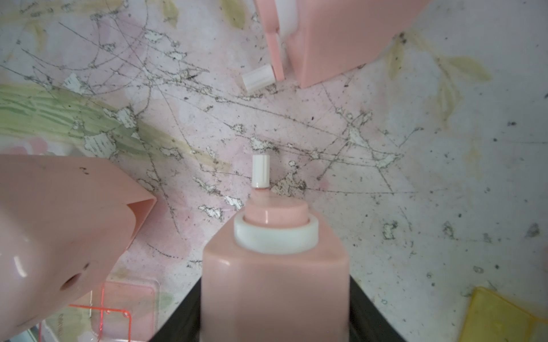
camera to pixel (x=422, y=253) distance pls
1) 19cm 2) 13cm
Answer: 2
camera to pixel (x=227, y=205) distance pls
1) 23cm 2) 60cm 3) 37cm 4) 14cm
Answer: 4
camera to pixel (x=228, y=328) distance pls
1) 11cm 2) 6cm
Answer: 2
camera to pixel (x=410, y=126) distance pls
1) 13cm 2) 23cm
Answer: 1
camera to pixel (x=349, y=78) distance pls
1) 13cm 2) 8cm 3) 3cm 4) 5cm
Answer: 1
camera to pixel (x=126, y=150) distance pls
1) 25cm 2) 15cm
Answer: 2
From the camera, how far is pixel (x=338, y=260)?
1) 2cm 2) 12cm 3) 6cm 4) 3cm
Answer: 3
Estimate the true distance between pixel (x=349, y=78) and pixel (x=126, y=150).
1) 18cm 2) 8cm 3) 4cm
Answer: 1
